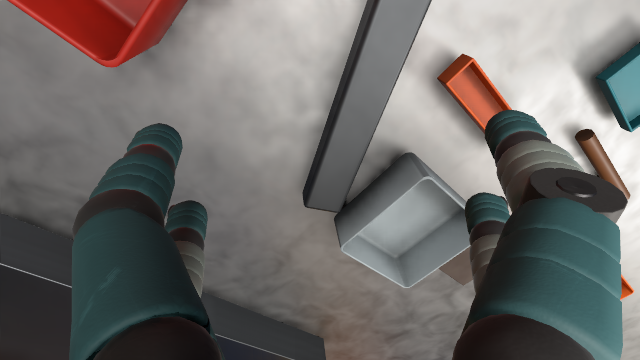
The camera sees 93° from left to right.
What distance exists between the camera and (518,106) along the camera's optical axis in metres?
0.37

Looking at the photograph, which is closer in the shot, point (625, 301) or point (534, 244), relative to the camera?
point (534, 244)

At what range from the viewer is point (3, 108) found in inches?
12.11

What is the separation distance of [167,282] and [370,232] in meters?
0.41

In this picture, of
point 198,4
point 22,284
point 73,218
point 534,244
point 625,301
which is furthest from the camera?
point 625,301

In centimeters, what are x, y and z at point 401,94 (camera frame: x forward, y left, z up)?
(34.6, -9.2, 9.7)

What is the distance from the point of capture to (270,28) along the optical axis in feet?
0.97

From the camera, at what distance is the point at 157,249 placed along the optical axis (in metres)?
0.06

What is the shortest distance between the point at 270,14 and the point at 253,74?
59 millimetres

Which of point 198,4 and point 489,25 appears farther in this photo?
point 489,25

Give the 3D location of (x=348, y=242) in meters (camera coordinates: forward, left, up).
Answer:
(0.402, -0.037, -0.082)

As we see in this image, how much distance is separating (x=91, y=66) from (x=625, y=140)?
2.142 ft

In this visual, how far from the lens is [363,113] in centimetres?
31.7

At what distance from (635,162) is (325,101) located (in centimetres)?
46.6

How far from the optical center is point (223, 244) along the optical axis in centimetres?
44.2

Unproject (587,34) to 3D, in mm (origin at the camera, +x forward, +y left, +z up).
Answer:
(332, -290, 158)

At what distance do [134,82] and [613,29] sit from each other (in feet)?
1.67

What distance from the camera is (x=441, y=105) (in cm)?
35.9

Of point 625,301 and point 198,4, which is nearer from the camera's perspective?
point 198,4

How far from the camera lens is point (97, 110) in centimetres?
31.9

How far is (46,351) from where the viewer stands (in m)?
0.42

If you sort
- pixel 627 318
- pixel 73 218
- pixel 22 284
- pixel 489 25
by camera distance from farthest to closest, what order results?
pixel 627 318 > pixel 73 218 > pixel 22 284 > pixel 489 25

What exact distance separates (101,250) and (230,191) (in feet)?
1.13
